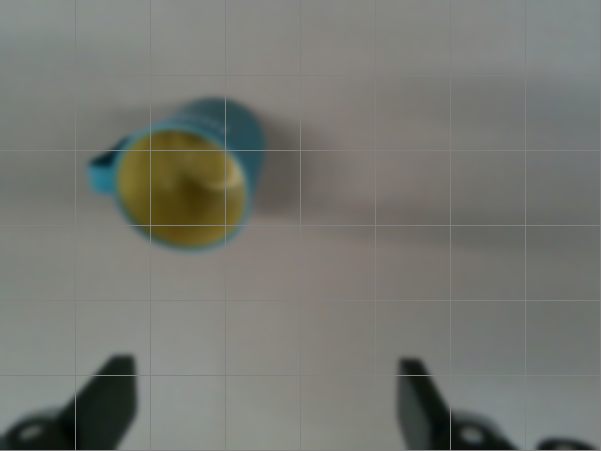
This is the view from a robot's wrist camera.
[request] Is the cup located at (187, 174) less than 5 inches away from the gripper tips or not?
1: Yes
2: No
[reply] 2
